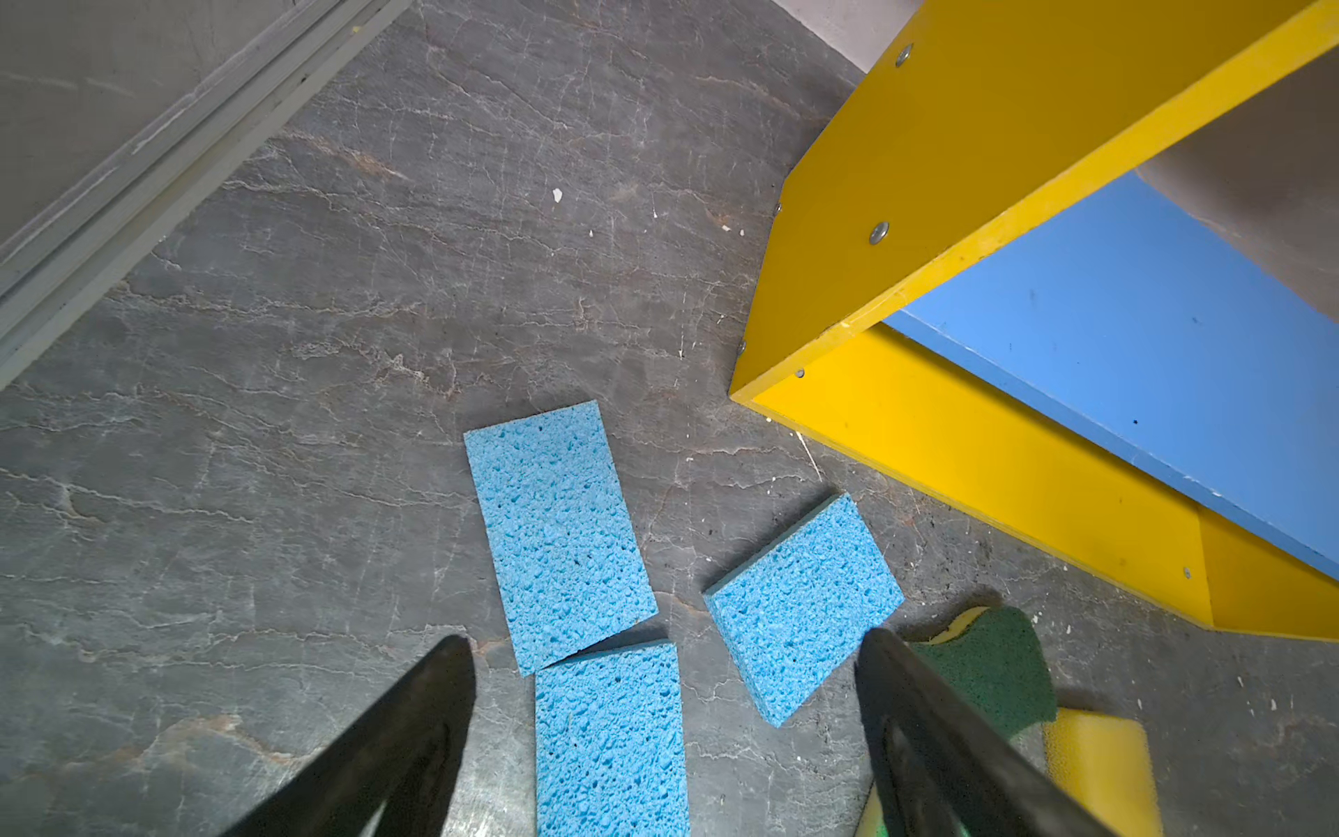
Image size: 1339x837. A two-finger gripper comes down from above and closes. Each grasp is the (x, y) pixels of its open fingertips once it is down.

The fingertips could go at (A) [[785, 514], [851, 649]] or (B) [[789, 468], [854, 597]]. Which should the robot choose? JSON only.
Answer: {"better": "A", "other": "finger_hits_object"}

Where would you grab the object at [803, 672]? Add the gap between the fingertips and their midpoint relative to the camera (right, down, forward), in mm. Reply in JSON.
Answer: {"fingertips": [[799, 506], [863, 635]], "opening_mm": 88, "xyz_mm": [109, 106, 313]}

